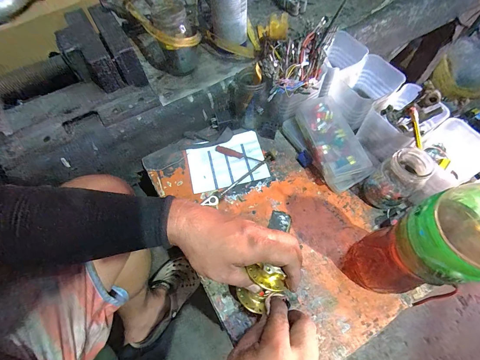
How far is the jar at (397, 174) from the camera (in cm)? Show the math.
Edge pixels: (366, 203), (427, 153)
True size across the view ~ 12.3 cm
Size in pixels = sqrt((427 - 366)**2 + (203 - 153)**2) = 79 px
Focal length ~ 250 px
Distance = focal length * true size / size in pixels = 250 * 12.3 / 79 = 38.9 cm
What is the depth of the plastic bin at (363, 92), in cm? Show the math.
Edge pixels: (347, 123), (400, 71)
True size across the view ~ 14.1 cm
Size in pixels = sqrt((400 - 347)**2 + (123 - 71)**2) = 74 px
Distance = focal length * true size / size in pixels = 250 * 14.1 / 74 = 47.6 cm
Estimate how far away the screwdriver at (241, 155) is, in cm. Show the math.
Edge pixels: (215, 147), (259, 162)
True size across the view ~ 8.8 cm
Size in pixels = sqrt((259 - 215)**2 + (162 - 147)**2) = 46 px
Distance = focal length * true size / size in pixels = 250 * 8.8 / 46 = 47.8 cm
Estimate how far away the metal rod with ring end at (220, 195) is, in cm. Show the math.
Edge pixels: (205, 205), (273, 154)
True size across the view ~ 15.1 cm
Size in pixels = sqrt((273 - 205)**2 + (205 - 154)**2) = 85 px
Distance = focal length * true size / size in pixels = 250 * 15.1 / 85 = 44.4 cm
